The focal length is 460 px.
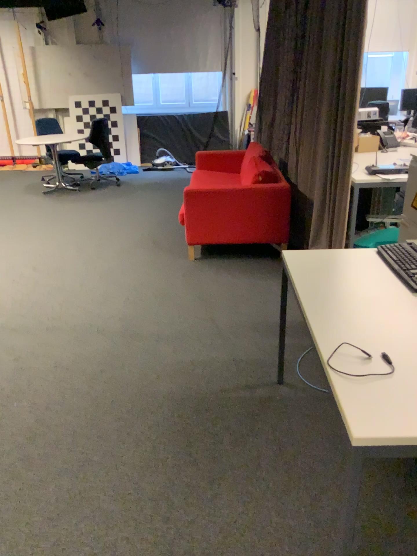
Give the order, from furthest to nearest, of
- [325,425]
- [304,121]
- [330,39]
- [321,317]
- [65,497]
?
1. [304,121]
2. [330,39]
3. [325,425]
4. [65,497]
5. [321,317]

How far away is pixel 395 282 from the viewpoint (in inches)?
69.4

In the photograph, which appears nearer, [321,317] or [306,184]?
[321,317]

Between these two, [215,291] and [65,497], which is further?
[215,291]

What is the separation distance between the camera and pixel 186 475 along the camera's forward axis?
72.4 inches

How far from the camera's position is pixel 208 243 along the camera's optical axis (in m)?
3.99

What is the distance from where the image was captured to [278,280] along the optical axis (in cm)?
352

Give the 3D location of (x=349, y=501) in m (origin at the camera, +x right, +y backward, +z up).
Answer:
(0.34, -1.10, -0.55)

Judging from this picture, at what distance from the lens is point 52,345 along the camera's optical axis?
2.77 m

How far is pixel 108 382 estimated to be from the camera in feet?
7.95

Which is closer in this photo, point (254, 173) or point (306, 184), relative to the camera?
point (306, 184)

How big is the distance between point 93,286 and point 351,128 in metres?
2.16

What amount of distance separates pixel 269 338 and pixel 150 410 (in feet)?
2.98

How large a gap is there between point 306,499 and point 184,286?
6.57 ft

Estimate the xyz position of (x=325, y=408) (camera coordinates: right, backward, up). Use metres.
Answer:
(0.56, -2.19, -0.65)

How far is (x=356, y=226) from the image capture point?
13.4ft

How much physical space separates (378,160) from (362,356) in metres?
2.95

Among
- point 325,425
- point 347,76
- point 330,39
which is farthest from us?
point 330,39

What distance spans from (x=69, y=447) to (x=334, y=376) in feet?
4.28

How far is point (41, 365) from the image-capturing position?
8.48ft

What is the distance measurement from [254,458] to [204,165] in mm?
3431

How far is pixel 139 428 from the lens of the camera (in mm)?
2098

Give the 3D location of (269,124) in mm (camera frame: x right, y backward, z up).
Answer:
(555, -4137, 1332)
